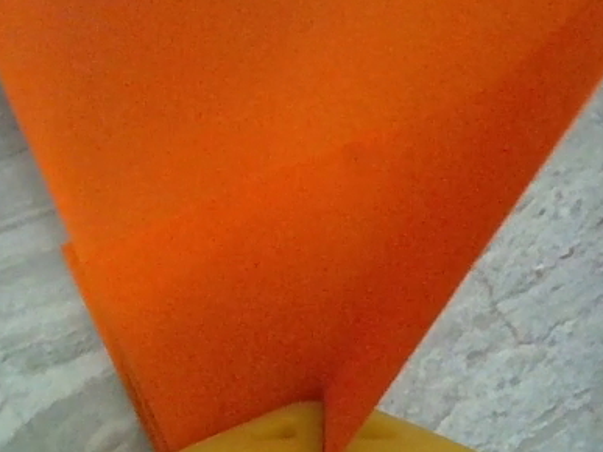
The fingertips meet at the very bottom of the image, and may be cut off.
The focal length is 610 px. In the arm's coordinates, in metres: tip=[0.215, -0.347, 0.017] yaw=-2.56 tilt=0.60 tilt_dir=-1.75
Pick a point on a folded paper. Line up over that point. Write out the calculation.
Folded paper: pixel (335, 113)
Spot straight below the gripper: (318, 435)
Gap right in the image ≈ 0.002 m
Gap up in the image ≈ 0.049 m
Image right, in the arm's axes = (cos(yaw), sin(yaw)) = (cos(-2.56), sin(-2.56)) = (-0.836, -0.549)
Image up, in the arm's axes = (-sin(yaw), cos(yaw)) = (0.549, -0.836)
Move = gap right × image right + gap up × image up = 0.002 × (-0.836, -0.549) + 0.049 × (0.549, -0.836) = (0.025, -0.042) m
Target = tip + move = (0.215, -0.347) + (0.025, -0.042) = (0.240, -0.389) m
Distance to move = √(0.025² + (-0.042)²) = 0.049 m
Lined up already (within 0.02 m)? 0.049 ≥ 0.02, so no
